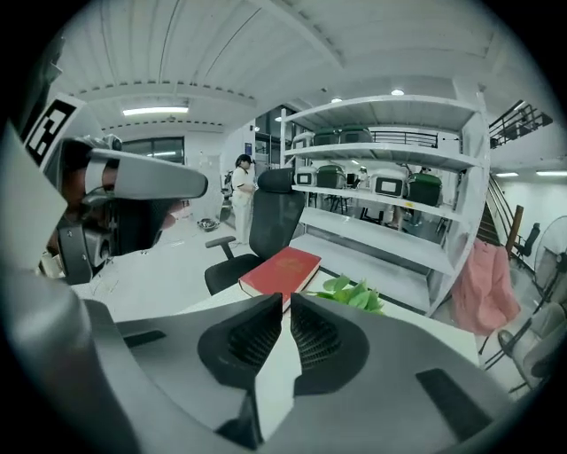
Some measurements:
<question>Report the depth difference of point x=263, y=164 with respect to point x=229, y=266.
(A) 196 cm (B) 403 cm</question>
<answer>(B) 403 cm</answer>
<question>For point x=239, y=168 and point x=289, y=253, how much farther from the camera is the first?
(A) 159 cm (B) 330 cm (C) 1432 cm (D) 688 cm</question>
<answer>(A) 159 cm</answer>
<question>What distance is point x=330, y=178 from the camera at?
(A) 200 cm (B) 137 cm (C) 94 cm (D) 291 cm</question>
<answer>(B) 137 cm</answer>
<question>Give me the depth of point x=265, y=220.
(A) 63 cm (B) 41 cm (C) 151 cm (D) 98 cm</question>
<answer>(D) 98 cm</answer>
